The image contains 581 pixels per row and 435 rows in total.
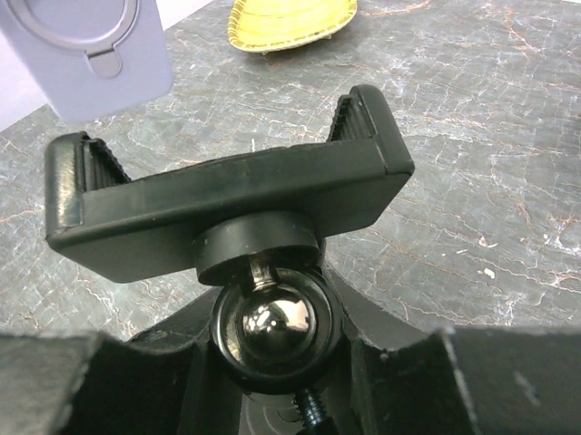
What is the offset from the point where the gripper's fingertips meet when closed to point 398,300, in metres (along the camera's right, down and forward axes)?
(0.079, 0.037, 0.100)

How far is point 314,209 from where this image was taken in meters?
0.076

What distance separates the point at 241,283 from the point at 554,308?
0.236 m

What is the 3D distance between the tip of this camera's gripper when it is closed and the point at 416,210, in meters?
0.176

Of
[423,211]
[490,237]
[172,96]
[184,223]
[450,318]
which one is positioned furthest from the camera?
[172,96]

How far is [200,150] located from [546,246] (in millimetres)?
327

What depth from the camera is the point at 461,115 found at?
335 millimetres

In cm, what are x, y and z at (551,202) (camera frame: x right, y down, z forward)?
(19.9, -1.2, 26.6)

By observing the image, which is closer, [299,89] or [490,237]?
[490,237]

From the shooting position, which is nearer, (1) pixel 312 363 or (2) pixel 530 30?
(1) pixel 312 363

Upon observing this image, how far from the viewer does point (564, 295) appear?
0.746ft

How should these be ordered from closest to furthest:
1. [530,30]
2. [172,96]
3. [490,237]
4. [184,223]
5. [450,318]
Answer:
[184,223] < [450,318] < [490,237] < [530,30] < [172,96]

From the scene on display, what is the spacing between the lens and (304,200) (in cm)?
7.1

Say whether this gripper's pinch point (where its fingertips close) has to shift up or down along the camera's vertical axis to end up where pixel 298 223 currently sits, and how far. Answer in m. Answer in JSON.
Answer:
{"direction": "up", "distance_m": 0.020}

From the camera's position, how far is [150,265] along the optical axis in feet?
0.271

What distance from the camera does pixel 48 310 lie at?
31.0 centimetres

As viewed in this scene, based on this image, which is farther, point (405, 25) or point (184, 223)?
point (405, 25)

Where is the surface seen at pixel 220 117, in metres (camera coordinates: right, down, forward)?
(-0.081, -0.119, 0.416)

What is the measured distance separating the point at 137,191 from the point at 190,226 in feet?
0.037

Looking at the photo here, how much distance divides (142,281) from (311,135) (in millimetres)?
213

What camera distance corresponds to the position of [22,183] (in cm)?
42.7

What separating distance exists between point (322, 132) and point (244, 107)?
110 millimetres

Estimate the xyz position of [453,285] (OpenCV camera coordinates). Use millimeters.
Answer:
(115, 47, 247)

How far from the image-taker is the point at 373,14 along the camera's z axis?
18.60 inches

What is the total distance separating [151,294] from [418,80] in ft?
1.117

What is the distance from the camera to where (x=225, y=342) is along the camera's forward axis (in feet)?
0.241

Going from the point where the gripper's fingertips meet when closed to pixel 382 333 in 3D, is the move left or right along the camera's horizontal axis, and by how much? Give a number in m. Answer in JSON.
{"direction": "right", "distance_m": 0.022}
